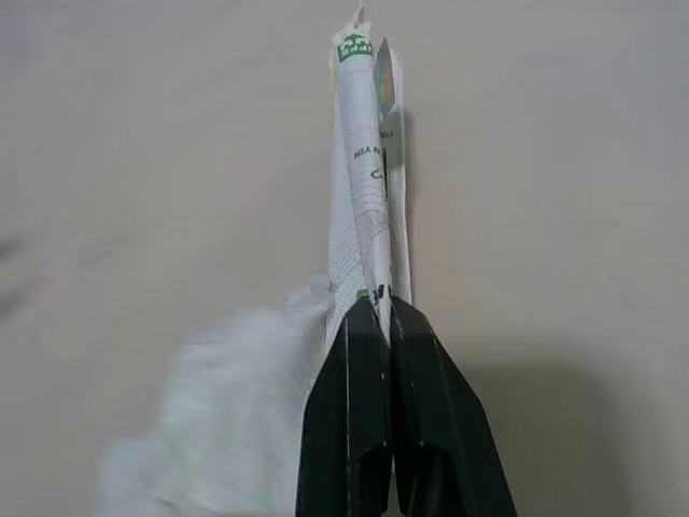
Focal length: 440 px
Prompt: Which has the lower depth value, the point at [411, 358] or the point at [356, 45]?
Response: The point at [411, 358].

Prompt: Looking at this photo, would you say the point at [229, 373] is nearer to the camera than the point at [612, 377]? (yes/no)
Response: No.

Prompt: Work out which of the point at [426, 157] and the point at [567, 294] is closer to the camera.
Response: The point at [567, 294].

Prompt: Taking 0.4 meters as the threshold, is the point at [412, 208] beyond it from the camera? (yes/no)
Response: No.

Prompt: Between the point at [356, 45] and the point at [411, 358], what's the distance (m)?
Response: Roughly 0.108 meters.

